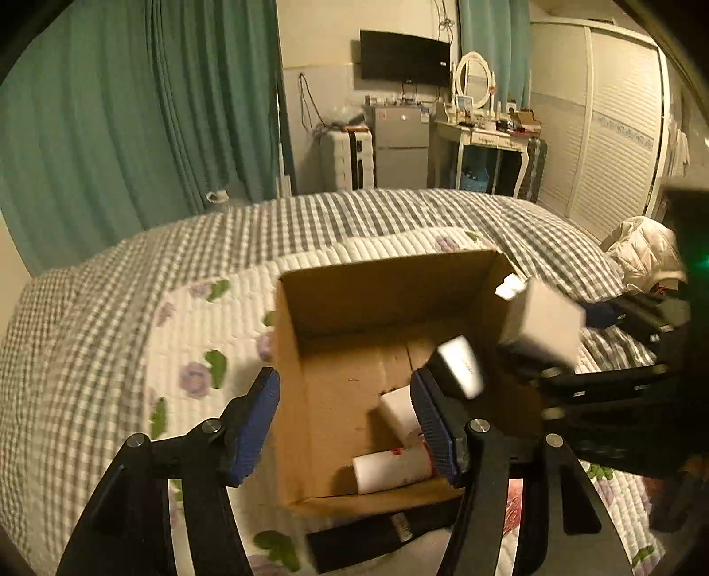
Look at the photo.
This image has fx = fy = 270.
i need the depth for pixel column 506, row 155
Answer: approx. 73.9 inches
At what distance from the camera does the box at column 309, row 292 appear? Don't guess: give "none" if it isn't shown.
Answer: approx. 9.7 inches
